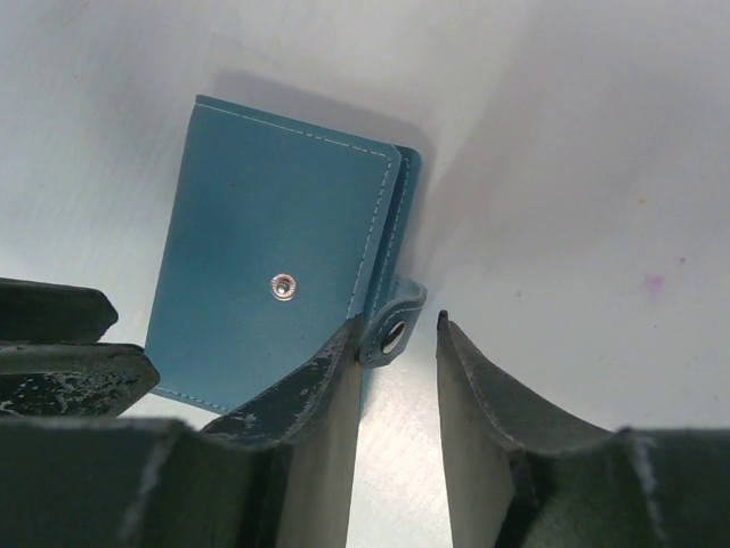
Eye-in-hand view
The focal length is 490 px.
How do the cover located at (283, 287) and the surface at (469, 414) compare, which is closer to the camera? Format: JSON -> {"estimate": "surface at (469, 414)"}
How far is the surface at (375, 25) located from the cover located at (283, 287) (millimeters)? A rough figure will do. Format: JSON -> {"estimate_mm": 92}
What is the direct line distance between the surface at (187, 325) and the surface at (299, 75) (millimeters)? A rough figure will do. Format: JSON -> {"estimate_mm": 95}
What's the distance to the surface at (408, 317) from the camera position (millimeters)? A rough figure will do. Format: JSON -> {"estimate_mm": 168}
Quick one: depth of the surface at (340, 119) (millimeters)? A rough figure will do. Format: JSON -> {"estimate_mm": 168}
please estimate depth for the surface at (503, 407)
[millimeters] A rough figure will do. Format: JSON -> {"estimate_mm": 80}
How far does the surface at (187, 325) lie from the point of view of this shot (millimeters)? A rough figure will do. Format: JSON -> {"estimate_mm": 177}
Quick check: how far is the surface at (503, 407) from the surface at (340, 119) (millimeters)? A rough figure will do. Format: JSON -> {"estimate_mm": 120}
